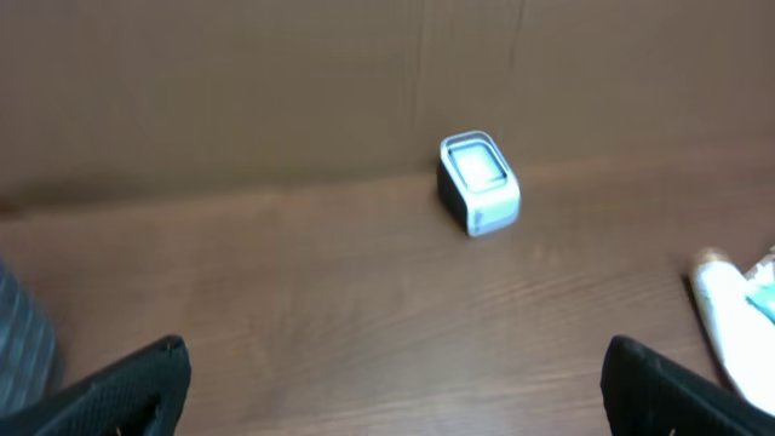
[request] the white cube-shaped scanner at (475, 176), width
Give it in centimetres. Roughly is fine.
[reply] Around 11 centimetres
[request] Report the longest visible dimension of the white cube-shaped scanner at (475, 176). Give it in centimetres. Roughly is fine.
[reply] Around 15 centimetres
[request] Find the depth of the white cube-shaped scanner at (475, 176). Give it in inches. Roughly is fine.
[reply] Around 22 inches
